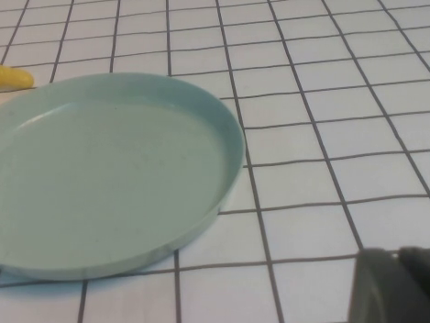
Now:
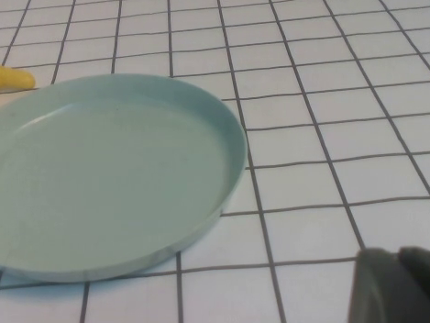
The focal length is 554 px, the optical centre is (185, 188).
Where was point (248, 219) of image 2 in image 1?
[245, 217]
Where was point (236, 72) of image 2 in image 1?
[234, 70]
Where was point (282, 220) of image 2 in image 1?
[280, 218]
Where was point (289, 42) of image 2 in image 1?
[287, 41]
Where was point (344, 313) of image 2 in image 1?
[343, 310]
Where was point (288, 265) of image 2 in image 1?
[286, 263]
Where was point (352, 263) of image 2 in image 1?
[351, 262]
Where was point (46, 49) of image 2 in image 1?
[44, 48]
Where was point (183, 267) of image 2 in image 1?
[181, 265]
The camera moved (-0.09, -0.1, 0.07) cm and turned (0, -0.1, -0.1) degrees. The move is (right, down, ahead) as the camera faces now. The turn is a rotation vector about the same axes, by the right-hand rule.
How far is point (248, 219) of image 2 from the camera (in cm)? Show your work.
Match in image 1: (245, 217)
Lens distortion: small
Without the rotation = (245, 217) rotated by (0, 0.1, 0.1) degrees = (246, 217)
Disparity in x = 246 - 248 = -2 px, too small to triangulate
Estimated depth ~ 32.0 cm
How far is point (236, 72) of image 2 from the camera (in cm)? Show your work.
Match in image 1: (234, 70)
Lens distortion: small
Without the rotation = (234, 70) rotated by (0, 0.1, 0.1) degrees = (235, 70)
Disparity in y = 70 - 72 = -2 px, too small to triangulate
Estimated depth ~ 44.2 cm
